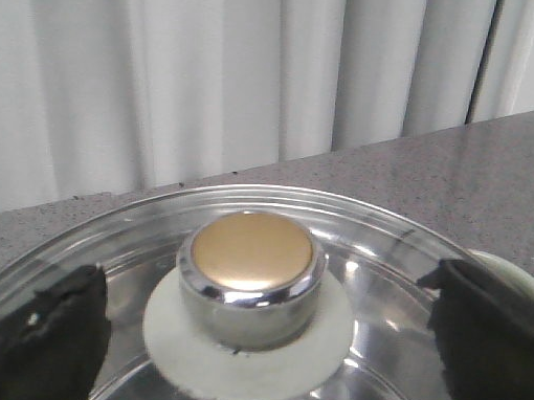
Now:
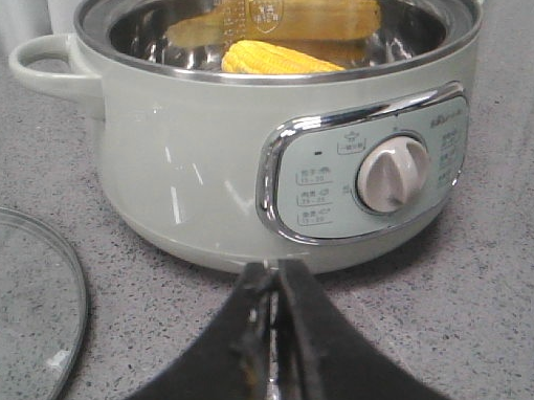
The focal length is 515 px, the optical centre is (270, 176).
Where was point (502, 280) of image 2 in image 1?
out of view
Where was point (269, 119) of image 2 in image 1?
out of view
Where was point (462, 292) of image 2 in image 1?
out of view
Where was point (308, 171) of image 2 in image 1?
out of view
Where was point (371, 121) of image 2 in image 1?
out of view
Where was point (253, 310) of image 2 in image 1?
on the gripper
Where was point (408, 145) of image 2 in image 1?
out of view
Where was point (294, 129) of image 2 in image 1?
out of view
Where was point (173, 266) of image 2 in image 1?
out of view
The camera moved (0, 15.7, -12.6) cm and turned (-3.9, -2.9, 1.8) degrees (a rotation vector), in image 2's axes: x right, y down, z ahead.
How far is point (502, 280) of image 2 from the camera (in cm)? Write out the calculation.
Match in image 1: out of view, so can't triangulate
Depth: about 32.7 cm
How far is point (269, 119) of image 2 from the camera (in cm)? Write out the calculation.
Match in image 1: out of view, so can't triangulate
Depth: about 23.1 cm
